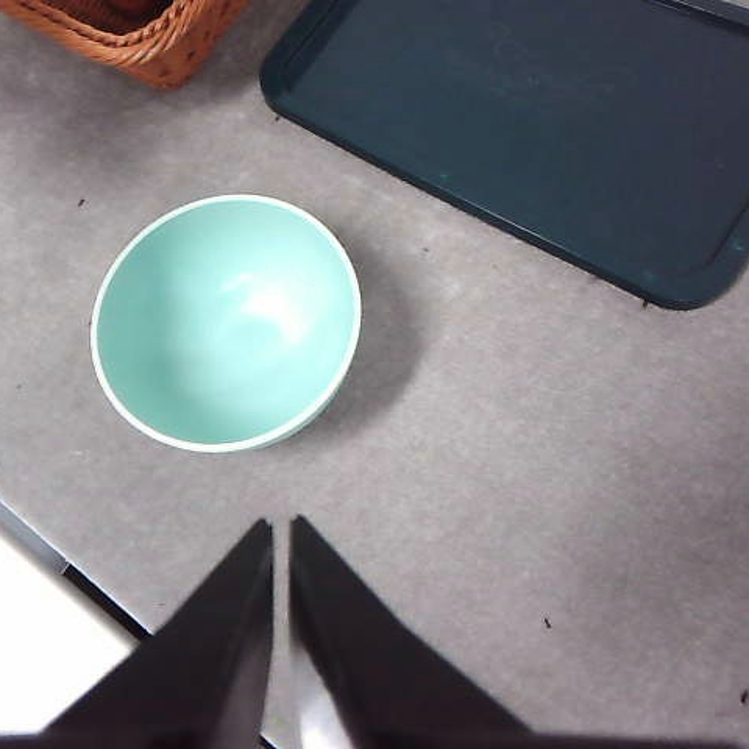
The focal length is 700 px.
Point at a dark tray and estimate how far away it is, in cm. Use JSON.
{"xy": [596, 125], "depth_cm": 35.6}
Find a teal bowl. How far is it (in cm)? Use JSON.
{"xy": [228, 312], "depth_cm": 36.2}
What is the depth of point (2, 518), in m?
0.356
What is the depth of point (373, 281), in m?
0.359
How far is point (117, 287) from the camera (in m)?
0.324
